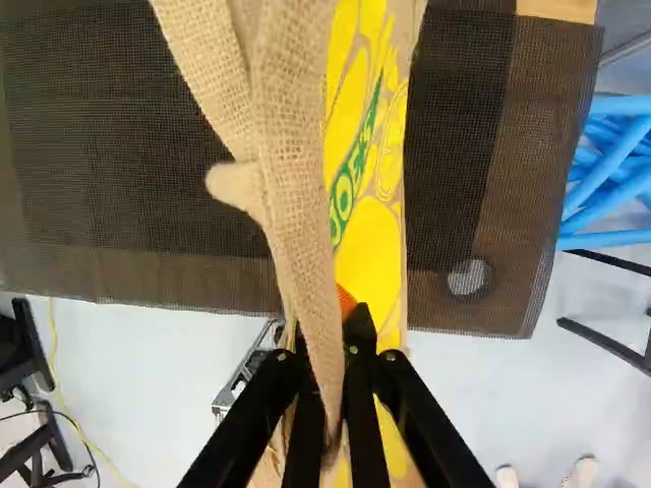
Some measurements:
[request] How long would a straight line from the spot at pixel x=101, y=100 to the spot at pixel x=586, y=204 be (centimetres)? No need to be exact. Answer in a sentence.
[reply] The spot at pixel x=101, y=100 and the spot at pixel x=586, y=204 sit about 140 cm from each other.
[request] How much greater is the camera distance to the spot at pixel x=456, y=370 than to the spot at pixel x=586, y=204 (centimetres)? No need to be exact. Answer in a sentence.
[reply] Along the optical axis, the spot at pixel x=456, y=370 lies beyond the spot at pixel x=586, y=204 by 35 cm.
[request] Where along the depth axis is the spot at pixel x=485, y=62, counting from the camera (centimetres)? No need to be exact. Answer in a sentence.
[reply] The distance from the camera to the spot at pixel x=485, y=62 is 35 cm.
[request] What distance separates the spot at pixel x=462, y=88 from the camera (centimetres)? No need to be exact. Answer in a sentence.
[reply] The z-distance from the camera to the spot at pixel x=462, y=88 is 36 cm.
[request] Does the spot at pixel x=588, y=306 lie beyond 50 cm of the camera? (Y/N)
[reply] Y
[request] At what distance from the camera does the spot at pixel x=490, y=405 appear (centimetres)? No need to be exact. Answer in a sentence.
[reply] In this image, the depth of the spot at pixel x=490, y=405 is roughly 126 cm.
